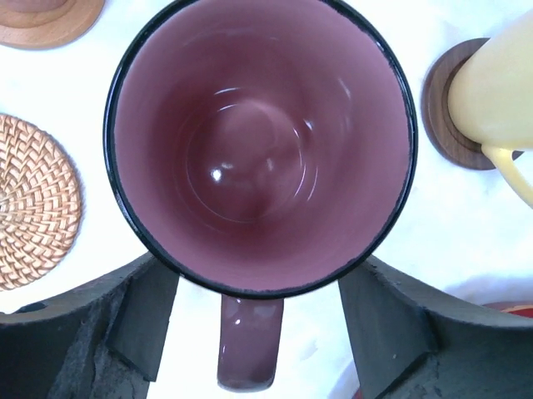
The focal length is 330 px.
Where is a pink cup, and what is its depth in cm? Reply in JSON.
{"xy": [260, 125], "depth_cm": 14.1}
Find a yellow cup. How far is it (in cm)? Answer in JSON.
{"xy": [491, 89], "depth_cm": 17.5}
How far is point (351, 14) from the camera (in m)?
0.089
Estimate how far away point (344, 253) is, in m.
0.095
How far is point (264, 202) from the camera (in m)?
0.146
